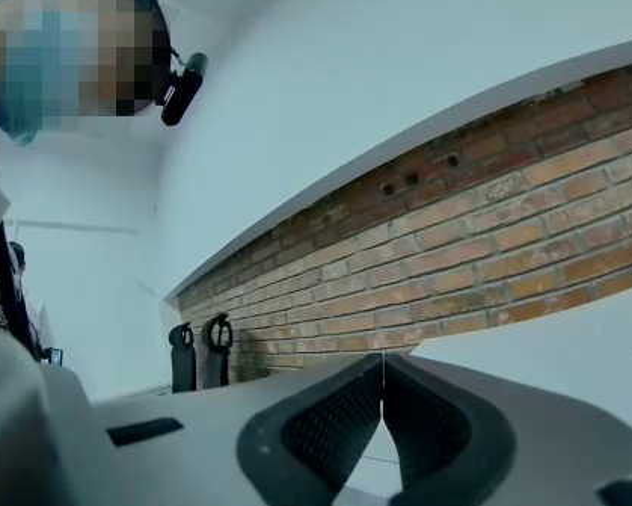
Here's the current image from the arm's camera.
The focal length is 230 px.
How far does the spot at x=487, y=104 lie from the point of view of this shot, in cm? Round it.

~34 cm.

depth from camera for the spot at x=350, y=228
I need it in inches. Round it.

~28 in.

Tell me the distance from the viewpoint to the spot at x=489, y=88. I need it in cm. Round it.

~29 cm.

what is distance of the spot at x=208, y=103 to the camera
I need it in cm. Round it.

~136 cm.

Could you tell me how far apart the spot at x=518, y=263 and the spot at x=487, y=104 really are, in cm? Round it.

~36 cm.

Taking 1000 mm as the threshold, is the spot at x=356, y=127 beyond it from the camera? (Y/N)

N.

